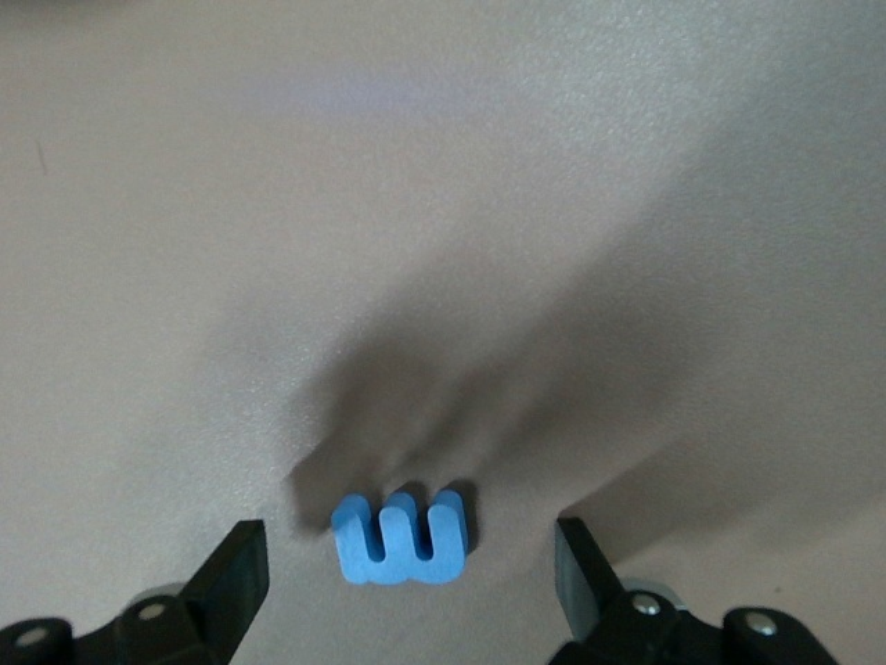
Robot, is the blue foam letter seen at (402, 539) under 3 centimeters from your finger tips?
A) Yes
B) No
A

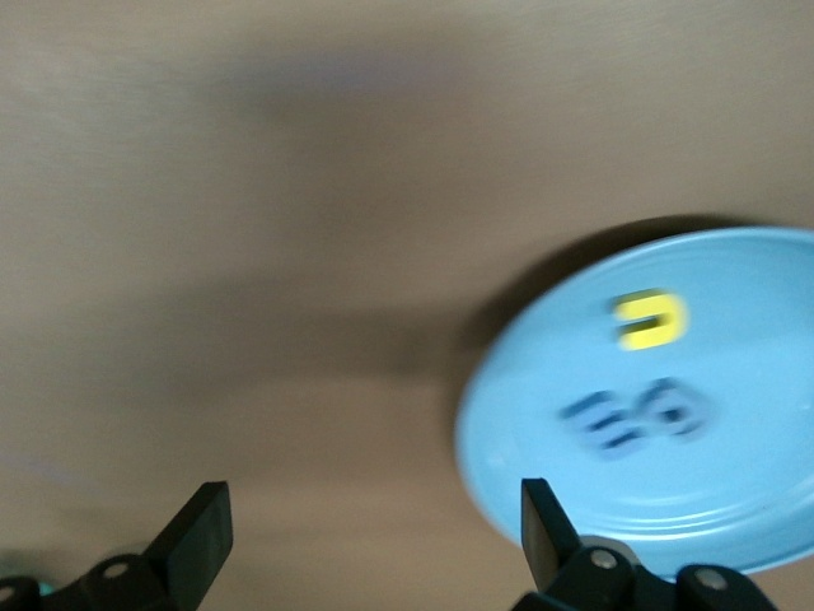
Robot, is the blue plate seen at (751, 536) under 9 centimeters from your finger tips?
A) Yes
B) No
B

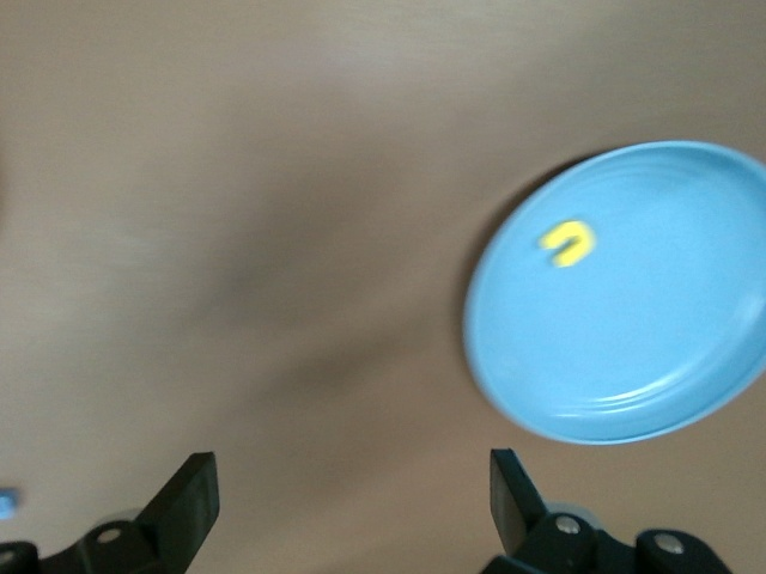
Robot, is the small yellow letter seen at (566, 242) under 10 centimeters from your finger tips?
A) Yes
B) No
B

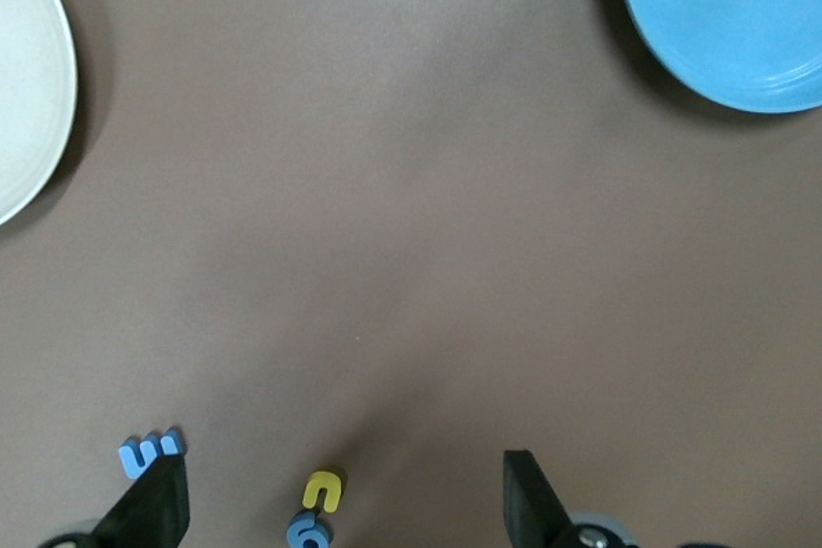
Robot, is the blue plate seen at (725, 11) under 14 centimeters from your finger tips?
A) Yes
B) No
B

